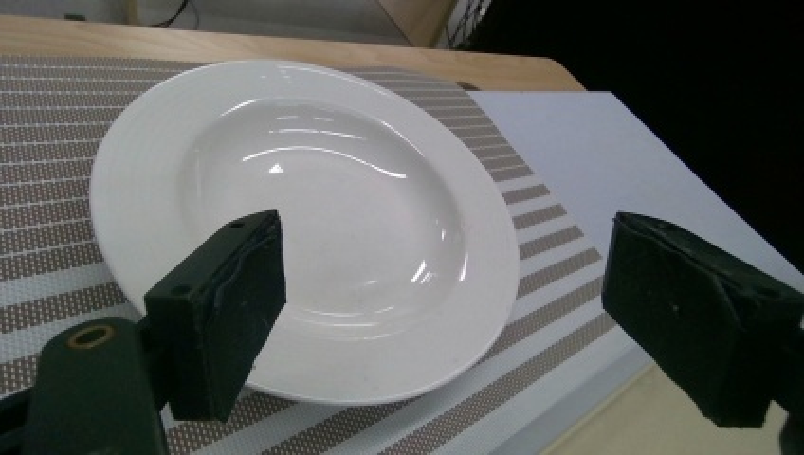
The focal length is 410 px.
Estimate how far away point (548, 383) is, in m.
0.23
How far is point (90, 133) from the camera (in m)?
0.22
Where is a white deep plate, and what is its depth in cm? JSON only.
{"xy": [253, 137], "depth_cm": 23.7}
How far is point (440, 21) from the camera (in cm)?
179.4
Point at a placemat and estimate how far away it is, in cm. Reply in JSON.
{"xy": [65, 95], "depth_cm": 22.8}
